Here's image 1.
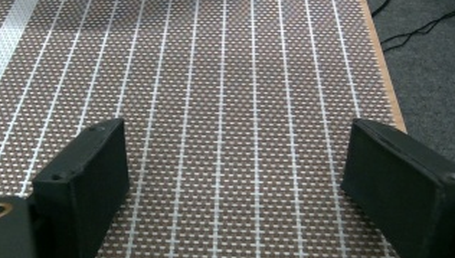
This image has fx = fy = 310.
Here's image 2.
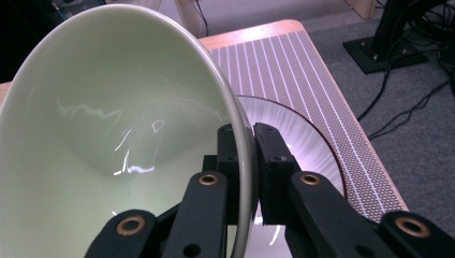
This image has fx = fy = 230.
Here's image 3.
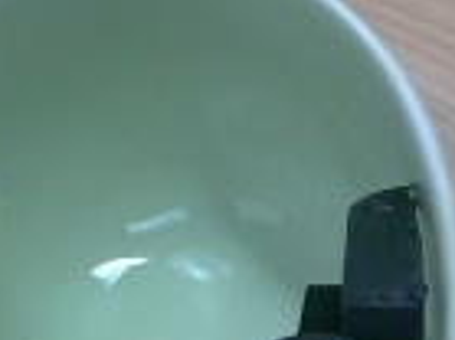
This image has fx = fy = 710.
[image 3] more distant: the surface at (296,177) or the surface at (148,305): the surface at (148,305)
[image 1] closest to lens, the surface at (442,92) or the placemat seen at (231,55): the placemat seen at (231,55)
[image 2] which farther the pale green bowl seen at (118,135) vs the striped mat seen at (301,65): the striped mat
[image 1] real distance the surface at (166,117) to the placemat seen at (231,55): 3.9 centimeters
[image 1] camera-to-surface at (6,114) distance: 11.3 centimeters
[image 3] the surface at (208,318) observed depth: 17.6 centimeters
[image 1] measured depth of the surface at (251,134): 11.3 centimeters
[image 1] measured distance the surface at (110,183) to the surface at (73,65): 7.1 centimeters
